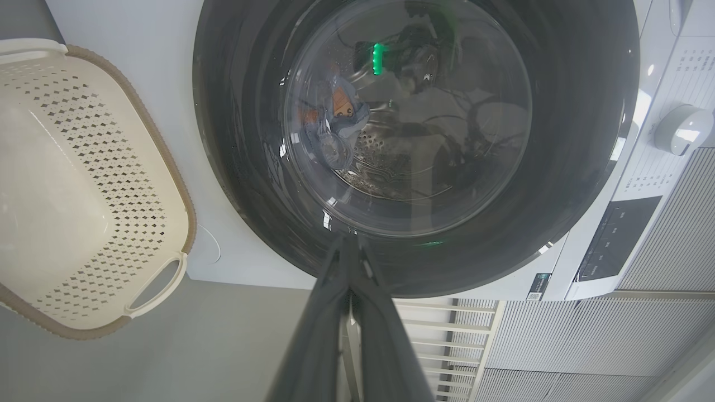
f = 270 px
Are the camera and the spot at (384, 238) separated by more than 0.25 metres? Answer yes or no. yes
